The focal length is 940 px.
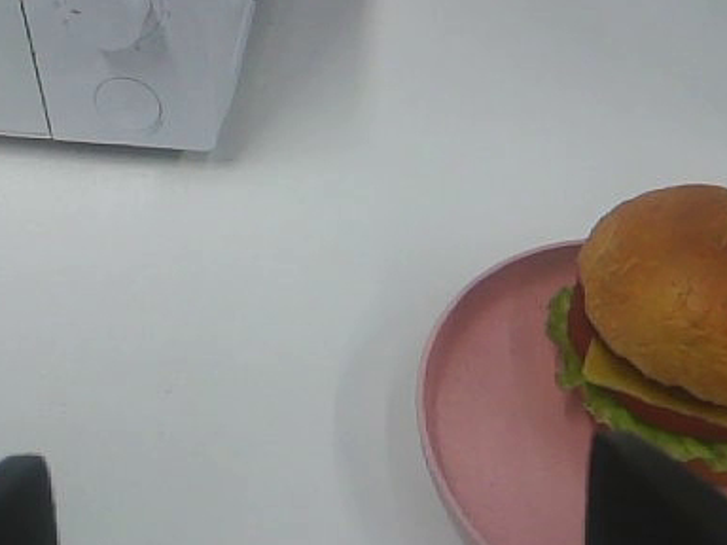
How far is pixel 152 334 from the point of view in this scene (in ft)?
1.49

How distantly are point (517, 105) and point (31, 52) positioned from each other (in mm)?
293

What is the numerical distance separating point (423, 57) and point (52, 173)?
0.831 feet

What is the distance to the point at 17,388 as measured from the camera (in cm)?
42.6

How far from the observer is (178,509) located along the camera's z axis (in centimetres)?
39.1

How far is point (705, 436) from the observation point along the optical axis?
0.40 m

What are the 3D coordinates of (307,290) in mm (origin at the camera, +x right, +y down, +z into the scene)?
(-28, 9, 480)

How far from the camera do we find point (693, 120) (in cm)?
59.9

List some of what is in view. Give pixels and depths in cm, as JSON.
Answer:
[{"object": "salmon-pink plate", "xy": [508, 447], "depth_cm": 41.6}, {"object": "burger", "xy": [710, 320], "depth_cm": 36.3}]

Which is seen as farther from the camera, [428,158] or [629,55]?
[629,55]

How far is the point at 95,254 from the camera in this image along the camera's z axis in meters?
0.49

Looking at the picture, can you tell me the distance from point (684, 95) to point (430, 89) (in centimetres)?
16.1

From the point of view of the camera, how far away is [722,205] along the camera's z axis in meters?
0.39

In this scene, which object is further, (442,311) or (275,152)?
(275,152)

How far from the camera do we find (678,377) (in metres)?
0.38

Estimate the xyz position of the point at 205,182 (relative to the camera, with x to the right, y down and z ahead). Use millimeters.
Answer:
(-89, -51, 530)

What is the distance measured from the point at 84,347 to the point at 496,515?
20.4 cm

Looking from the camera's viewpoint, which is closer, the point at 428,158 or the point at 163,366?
the point at 163,366
